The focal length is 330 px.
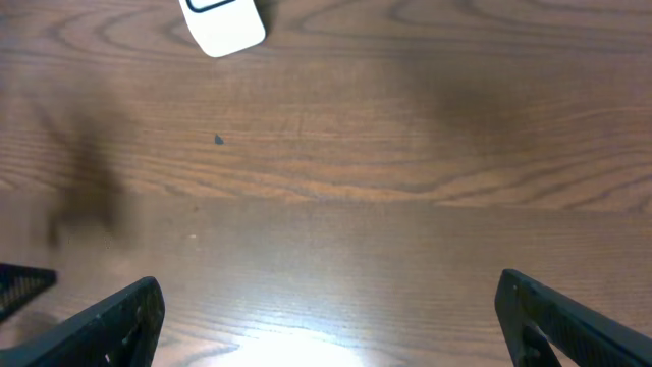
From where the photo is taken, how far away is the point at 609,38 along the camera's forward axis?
0.396 m

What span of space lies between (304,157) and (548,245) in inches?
11.81

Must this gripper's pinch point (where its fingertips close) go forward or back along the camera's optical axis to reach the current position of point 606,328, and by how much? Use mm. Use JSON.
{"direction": "back", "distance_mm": 34}

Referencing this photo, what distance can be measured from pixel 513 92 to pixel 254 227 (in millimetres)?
361

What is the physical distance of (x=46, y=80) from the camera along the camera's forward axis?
50.2 centimetres

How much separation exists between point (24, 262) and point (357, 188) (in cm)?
46.7

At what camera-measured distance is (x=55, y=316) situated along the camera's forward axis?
0.431m

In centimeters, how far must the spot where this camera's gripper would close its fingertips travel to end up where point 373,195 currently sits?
31.5

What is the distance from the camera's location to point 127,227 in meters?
0.440

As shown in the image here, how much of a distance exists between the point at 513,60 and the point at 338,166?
0.255 m

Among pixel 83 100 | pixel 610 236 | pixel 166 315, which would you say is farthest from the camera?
pixel 83 100

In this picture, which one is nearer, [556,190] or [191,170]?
[556,190]

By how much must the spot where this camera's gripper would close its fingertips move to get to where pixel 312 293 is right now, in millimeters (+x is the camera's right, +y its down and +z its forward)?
(-12, 97, 298)

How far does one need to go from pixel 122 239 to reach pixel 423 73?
45.0 cm

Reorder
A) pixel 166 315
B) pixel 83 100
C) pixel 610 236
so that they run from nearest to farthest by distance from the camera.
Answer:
pixel 610 236
pixel 166 315
pixel 83 100

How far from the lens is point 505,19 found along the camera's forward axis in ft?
1.372

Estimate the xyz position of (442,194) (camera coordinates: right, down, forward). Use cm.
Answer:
(14.2, 1.4, 39.2)

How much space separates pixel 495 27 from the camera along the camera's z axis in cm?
41.9

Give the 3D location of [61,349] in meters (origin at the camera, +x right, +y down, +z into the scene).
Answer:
(-0.049, 0.031, 0.061)

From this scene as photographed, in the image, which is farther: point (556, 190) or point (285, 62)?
point (285, 62)

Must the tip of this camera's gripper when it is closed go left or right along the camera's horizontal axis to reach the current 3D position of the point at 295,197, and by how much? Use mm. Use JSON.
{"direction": "left", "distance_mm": 33}

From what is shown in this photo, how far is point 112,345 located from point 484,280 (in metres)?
0.381

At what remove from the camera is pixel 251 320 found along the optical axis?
0.397 m

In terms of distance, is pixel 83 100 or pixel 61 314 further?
pixel 83 100

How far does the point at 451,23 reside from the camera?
1.403ft

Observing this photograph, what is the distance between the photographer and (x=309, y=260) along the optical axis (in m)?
0.400

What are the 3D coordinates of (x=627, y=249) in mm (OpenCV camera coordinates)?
(329, 73, 355)
